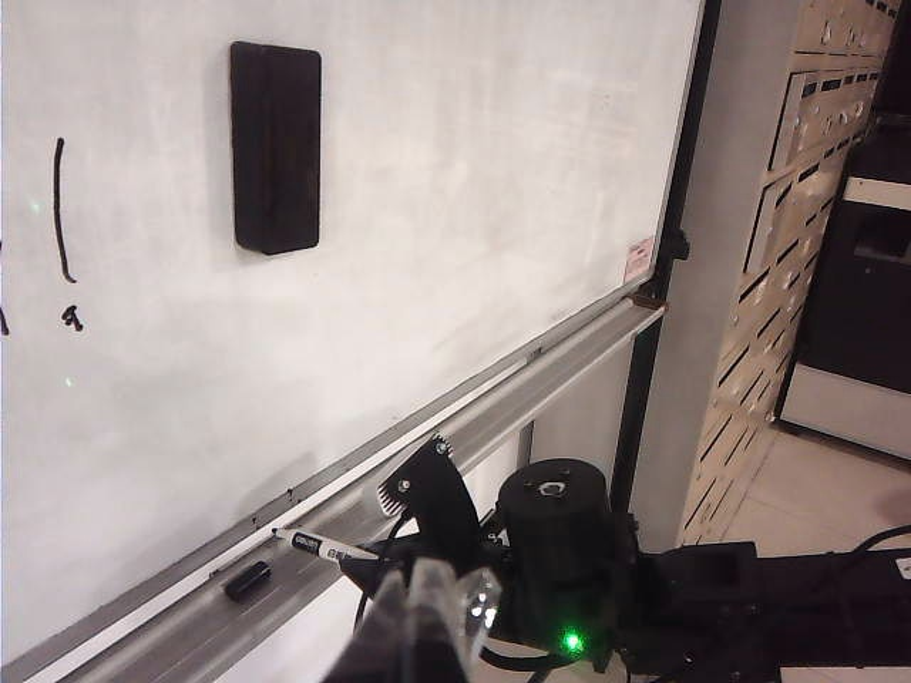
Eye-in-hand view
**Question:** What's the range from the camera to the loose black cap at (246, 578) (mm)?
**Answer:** Approximately 494 millimeters.

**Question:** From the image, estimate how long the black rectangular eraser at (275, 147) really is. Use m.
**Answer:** Best guess, 0.123 meters.

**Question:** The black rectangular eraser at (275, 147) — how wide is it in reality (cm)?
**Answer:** roughly 5.3 centimeters

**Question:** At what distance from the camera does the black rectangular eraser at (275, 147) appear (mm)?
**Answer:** 396 millimeters or so.

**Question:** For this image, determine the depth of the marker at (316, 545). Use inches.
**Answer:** It's roughly 19.9 inches from the lens.

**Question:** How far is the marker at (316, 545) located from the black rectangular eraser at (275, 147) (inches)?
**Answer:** It comes to 11.8 inches.

